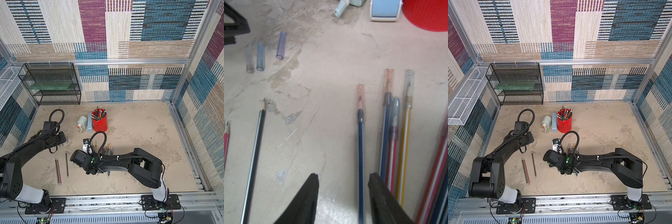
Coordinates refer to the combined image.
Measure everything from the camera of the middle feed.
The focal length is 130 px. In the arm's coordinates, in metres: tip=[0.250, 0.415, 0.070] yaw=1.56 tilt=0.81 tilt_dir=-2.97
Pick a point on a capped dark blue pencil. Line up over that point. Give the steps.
Capped dark blue pencil: at (360, 155)
Going straight down, the gripper lands at: (352, 173)
Error right in the picture ≈ 0.011 m
Error up in the picture ≈ 0.020 m
Picture right, in the arm's axes = (cos(yaw), sin(yaw)) = (cos(1.56), sin(1.56)) = (0.011, 1.000)
Picture up, in the arm's axes = (-sin(yaw), cos(yaw)) = (-1.000, 0.011)
Move = error right × picture right + error up × picture up = 0.011 × (0.011, 1.000) + 0.020 × (-1.000, 0.011) = (-0.020, 0.011) m
New position = tip + move = (0.250, 0.415) + (-0.020, 0.011) = (0.230, 0.426) m
Length of the move = √((-0.020)² + 0.011²) = 0.023 m
Lined up before moving (within 0.02 m)? 0.023 ≥ 0.02, so no
